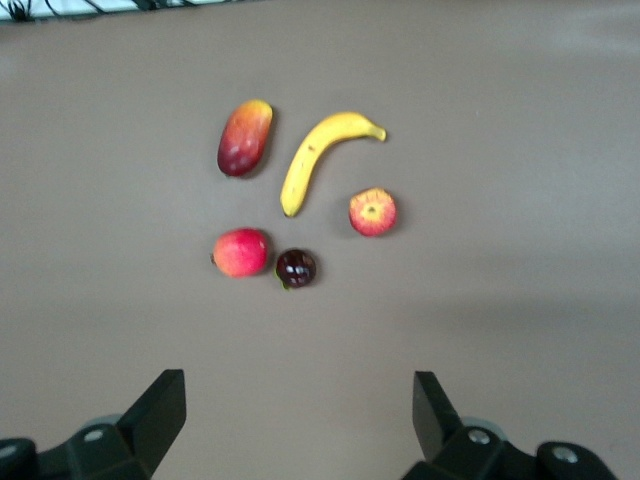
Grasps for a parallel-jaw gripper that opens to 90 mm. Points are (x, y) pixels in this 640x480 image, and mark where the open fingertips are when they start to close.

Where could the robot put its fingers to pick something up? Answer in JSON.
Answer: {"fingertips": [[284, 244], [310, 290]]}

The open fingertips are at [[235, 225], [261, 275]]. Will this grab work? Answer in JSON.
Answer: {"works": true}

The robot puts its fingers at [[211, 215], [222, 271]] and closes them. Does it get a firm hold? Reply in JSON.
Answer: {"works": false, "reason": "slips"}

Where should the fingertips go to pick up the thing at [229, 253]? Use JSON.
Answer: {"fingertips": [[236, 224], [249, 281]]}

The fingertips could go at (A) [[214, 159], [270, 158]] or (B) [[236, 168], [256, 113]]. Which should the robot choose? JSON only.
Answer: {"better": "A", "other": "too_narrow"}

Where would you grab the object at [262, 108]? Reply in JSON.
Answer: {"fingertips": [[221, 131], [272, 151]]}

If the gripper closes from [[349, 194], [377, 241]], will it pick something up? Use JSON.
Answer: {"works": true}

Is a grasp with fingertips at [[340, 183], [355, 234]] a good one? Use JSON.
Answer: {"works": false, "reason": "slips"}

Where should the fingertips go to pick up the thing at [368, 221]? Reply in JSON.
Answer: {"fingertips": [[343, 220], [401, 205]]}

